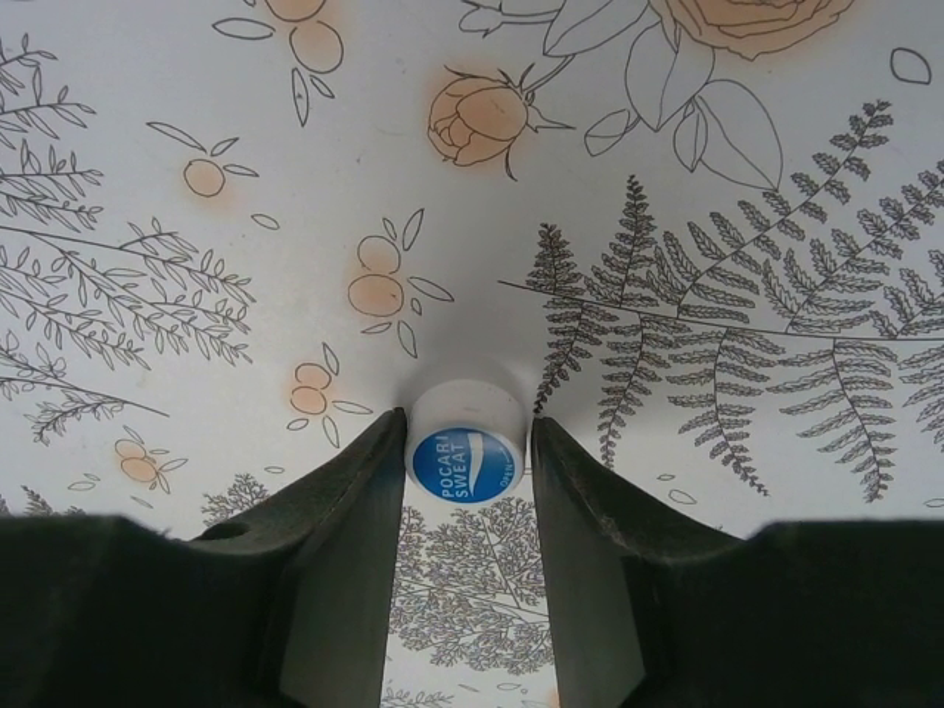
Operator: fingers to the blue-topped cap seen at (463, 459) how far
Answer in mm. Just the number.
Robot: 16
